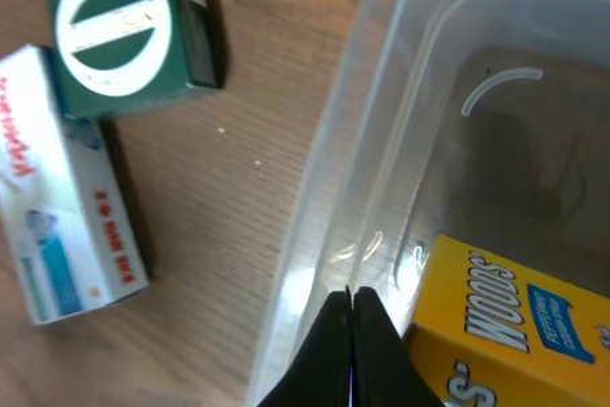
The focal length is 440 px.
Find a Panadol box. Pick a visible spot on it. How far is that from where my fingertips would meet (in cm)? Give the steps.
Where the fingertips would meet: at (349, 323), depth ≈ 9.5 cm
Panadol box: at (62, 210), depth ≈ 19.2 cm
Forward = object depth − fingertip depth = 19.2 − 9.5 = 9.7 cm
Right of the fingertips ≈ -12.8 cm
Down from the fingertips ≈ -1.4 cm
Distance = √(forward² + right² + down²) = √(9.7² + (-12.8)² + (-1.4)²) = 16.1 cm
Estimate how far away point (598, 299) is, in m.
0.12
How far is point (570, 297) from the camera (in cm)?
11.9
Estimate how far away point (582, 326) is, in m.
0.10
